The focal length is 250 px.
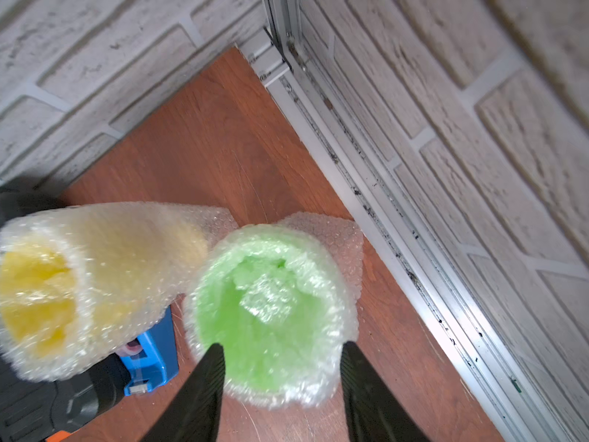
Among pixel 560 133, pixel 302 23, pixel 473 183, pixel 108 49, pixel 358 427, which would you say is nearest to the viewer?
pixel 358 427

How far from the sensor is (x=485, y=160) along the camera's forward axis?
0.579 feet

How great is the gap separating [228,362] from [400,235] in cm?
26.5

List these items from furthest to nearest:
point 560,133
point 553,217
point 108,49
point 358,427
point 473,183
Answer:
point 108,49, point 473,183, point 553,217, point 560,133, point 358,427

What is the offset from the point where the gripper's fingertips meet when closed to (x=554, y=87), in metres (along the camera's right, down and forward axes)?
(0.120, -0.105, 0.019)

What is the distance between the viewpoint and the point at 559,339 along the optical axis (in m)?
0.222

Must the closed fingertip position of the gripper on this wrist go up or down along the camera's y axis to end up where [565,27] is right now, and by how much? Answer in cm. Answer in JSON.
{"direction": "up", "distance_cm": 11.9}

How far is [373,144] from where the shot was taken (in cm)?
34.3

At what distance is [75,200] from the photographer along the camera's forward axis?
0.350 meters

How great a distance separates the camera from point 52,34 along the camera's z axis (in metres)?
0.212

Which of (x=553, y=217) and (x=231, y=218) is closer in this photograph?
(x=553, y=217)

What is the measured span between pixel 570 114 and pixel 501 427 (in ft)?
1.131

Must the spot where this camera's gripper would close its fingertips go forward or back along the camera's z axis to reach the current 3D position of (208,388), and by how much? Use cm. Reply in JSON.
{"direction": "back", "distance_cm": 2.2}

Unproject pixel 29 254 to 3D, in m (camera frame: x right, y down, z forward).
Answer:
(-0.189, 0.022, 0.168)

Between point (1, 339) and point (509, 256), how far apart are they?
38.9 cm

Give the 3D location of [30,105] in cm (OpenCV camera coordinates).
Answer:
(-28.3, -11.5, 24.9)

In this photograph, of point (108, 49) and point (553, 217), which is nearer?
point (553, 217)

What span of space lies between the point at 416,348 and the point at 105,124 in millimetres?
480

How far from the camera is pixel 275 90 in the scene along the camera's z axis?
0.338 meters

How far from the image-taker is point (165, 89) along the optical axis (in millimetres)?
330

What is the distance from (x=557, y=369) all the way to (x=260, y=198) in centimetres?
34.9

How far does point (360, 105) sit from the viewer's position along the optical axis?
308 mm

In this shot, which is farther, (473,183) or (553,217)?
(473,183)

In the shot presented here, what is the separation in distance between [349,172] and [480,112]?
17.9 centimetres

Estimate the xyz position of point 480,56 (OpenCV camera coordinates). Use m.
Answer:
(0.100, -0.083, 0.137)

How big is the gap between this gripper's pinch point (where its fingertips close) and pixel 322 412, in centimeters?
27.4

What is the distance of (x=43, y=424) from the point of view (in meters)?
0.264
